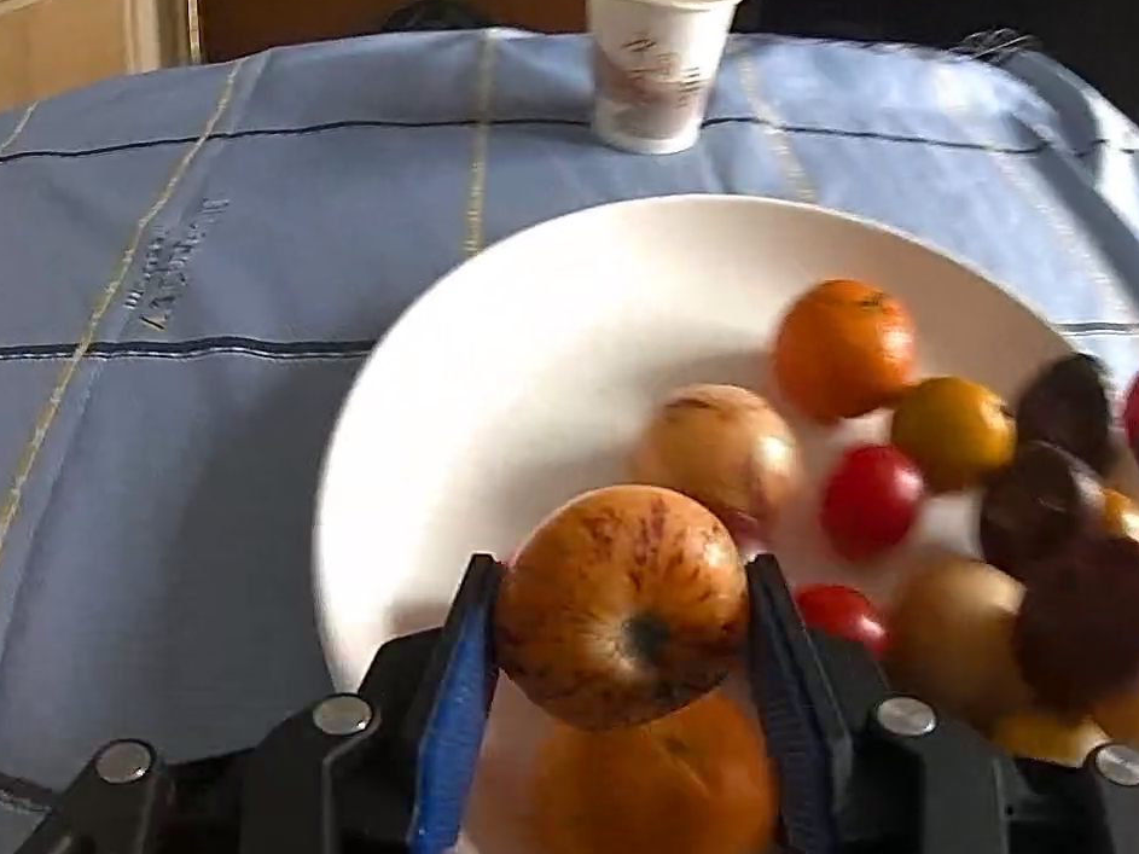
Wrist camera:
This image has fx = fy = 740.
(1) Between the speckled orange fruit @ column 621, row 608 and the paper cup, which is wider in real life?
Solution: paper cup
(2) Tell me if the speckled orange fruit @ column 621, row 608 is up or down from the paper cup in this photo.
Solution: down
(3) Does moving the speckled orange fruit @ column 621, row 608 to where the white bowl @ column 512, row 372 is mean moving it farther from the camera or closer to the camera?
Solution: farther
